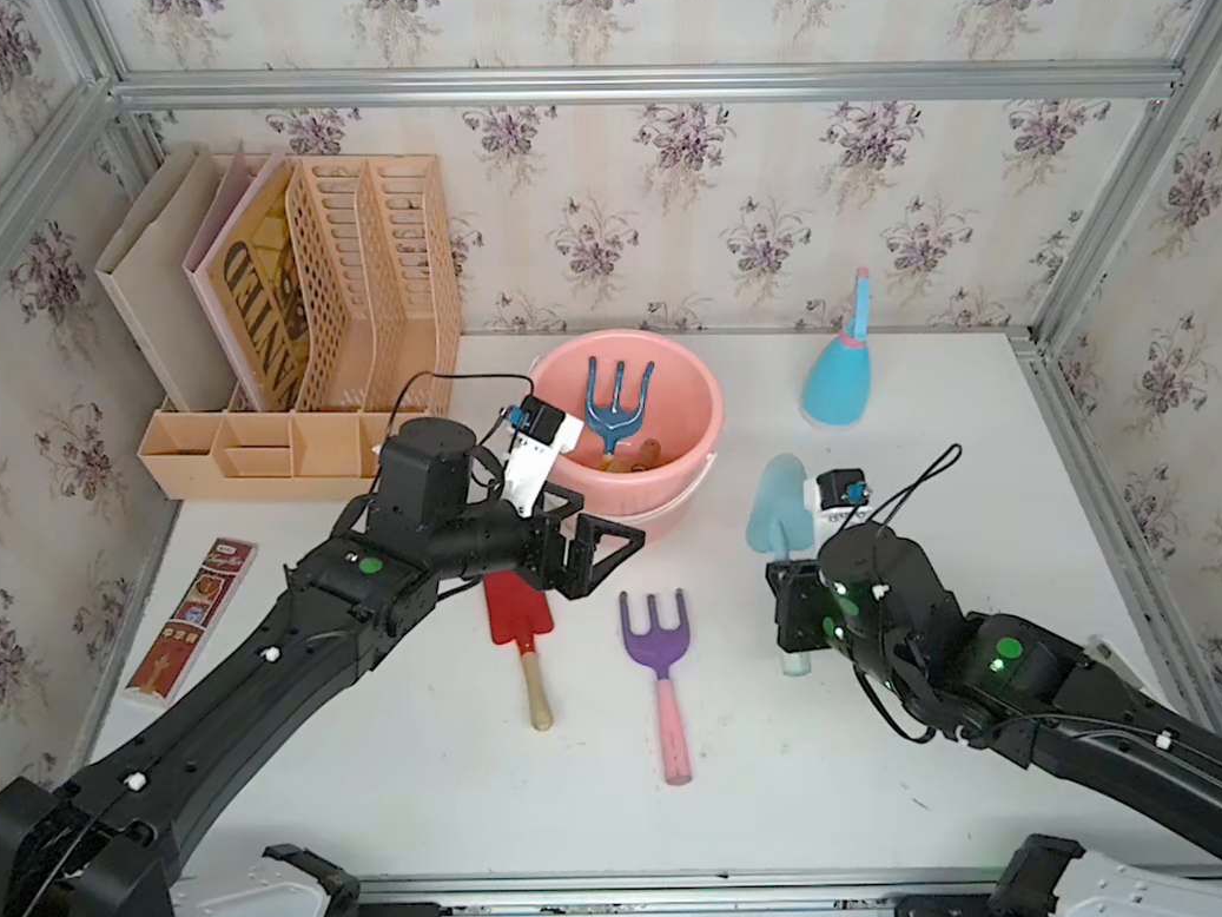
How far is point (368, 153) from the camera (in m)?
1.05
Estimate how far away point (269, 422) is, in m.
1.02
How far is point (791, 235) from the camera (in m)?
1.16
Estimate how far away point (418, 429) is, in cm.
63.1
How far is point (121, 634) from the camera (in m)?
0.99
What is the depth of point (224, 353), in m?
0.95
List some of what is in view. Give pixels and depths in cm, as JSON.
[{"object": "yellow vintage magazine", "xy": [256, 285], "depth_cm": 96.9}, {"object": "aluminium frame", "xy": [1118, 487], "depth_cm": 112.8}, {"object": "beige folder", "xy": [144, 270], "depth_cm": 86.9}, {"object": "purple fork pink handle", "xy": [656, 647], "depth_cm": 91.5}]
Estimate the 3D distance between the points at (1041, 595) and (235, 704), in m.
0.85
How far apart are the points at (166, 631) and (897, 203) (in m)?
1.01
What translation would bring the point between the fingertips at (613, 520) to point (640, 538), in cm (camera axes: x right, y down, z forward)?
2.3, 0.9, -4.5
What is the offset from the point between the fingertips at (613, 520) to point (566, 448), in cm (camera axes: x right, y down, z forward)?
-3.9, -6.7, -6.6
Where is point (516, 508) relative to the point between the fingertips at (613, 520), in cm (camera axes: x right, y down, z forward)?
-7.8, -1.8, -7.2
